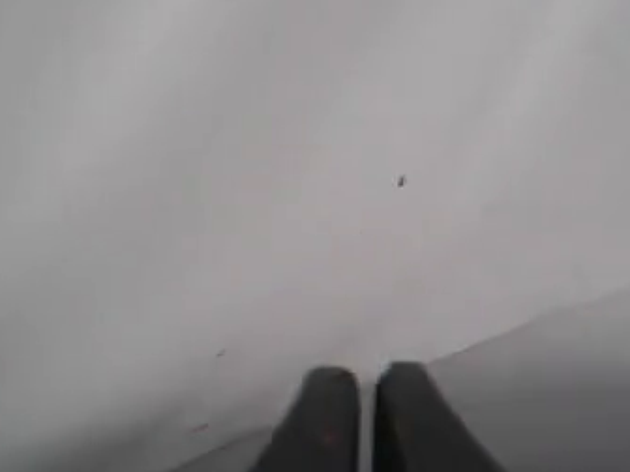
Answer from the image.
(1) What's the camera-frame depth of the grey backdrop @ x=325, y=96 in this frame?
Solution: 47.5 centimetres
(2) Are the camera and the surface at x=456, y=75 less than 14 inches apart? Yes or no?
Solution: no
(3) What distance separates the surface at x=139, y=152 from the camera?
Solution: 48.1 centimetres
